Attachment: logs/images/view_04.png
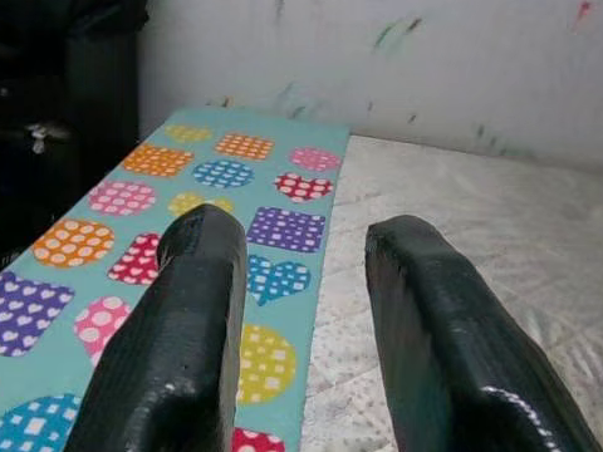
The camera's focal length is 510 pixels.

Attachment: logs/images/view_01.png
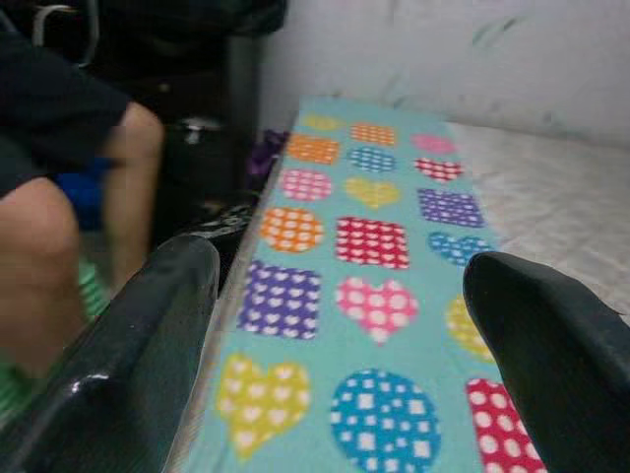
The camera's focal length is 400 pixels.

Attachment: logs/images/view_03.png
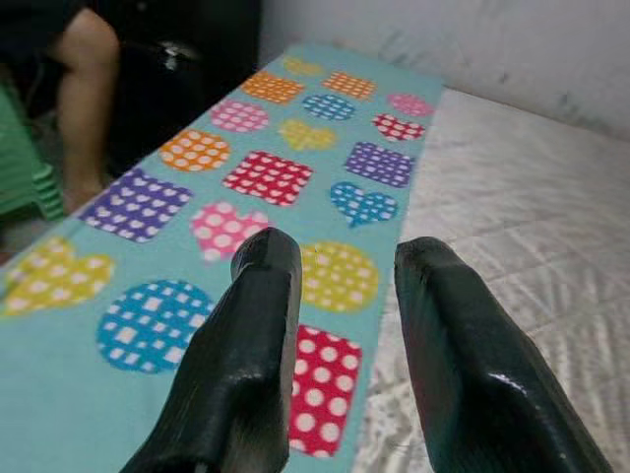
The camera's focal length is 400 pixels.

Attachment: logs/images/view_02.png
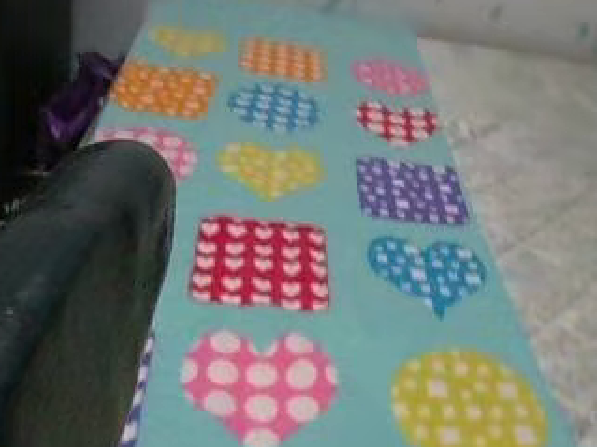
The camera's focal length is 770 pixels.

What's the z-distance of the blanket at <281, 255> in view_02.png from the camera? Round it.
31 inches
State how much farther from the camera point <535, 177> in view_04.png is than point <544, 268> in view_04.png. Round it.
15 inches
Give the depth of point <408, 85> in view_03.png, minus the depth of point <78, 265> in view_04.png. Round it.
15 inches
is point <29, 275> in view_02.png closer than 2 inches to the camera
nope
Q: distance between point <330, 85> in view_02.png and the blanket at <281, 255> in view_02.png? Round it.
16 inches
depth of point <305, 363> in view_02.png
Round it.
26 inches
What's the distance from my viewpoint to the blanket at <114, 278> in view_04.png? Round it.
30 inches
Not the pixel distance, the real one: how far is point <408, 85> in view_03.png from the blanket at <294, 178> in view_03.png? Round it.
24 inches
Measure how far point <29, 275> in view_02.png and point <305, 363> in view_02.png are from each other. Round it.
24 inches
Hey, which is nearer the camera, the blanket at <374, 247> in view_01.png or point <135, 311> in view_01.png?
point <135, 311> in view_01.png
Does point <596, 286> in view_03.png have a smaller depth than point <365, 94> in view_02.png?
yep
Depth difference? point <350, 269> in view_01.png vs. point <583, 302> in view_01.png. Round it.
24 inches
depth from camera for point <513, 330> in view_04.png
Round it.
3 inches
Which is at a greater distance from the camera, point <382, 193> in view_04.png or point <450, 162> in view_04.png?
point <450, 162> in view_04.png
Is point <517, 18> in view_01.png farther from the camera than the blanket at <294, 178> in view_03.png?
yep
